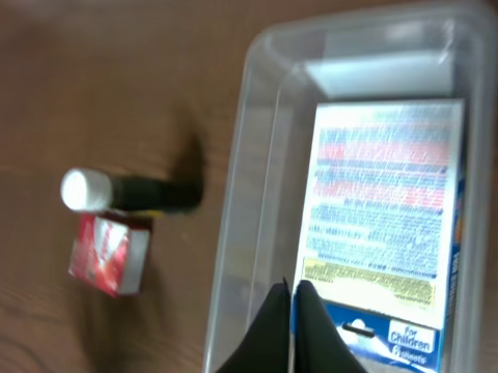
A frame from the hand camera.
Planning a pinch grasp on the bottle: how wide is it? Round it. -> Approximately 0.03m.
